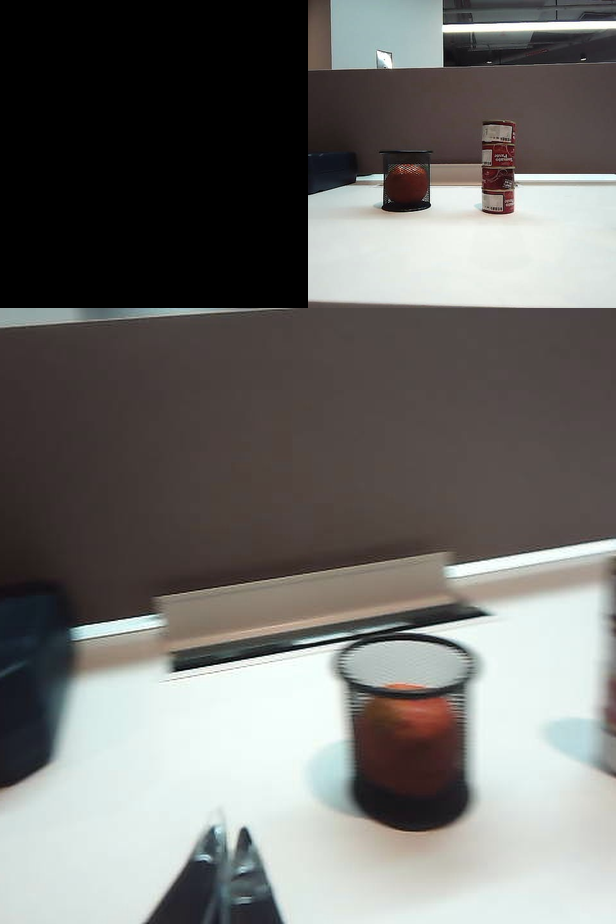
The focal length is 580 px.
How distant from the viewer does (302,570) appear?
2.413 feet

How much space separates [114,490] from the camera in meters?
0.639

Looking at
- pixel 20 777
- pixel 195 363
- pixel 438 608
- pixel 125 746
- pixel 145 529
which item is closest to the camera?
pixel 20 777

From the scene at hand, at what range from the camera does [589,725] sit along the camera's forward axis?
464 mm

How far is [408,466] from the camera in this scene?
0.726m

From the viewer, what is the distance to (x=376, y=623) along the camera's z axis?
0.686 meters

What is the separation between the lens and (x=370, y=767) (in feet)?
1.223

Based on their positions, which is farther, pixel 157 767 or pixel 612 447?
pixel 612 447

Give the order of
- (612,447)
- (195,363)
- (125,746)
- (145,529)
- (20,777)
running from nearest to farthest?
(20,777), (125,746), (195,363), (145,529), (612,447)

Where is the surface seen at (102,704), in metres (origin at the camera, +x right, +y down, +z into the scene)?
(-0.194, 0.085, 0.546)

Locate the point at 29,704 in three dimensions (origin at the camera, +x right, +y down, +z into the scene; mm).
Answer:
(-212, 68, 436)

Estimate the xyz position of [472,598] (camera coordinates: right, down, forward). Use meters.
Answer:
(0.206, -0.022, 0.740)

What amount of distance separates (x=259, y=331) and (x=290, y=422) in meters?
0.098

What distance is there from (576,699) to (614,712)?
10.7 cm

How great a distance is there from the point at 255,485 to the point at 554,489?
16.07 inches

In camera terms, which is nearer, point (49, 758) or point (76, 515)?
point (49, 758)

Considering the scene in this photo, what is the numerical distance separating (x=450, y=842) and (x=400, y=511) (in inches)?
18.62

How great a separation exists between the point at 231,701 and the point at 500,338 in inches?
20.85

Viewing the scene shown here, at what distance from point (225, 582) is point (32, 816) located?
373mm

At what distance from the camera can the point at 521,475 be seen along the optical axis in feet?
2.540

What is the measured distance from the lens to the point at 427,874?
0.335m

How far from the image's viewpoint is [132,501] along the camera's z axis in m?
0.648

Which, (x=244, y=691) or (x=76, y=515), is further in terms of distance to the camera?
(x=76, y=515)
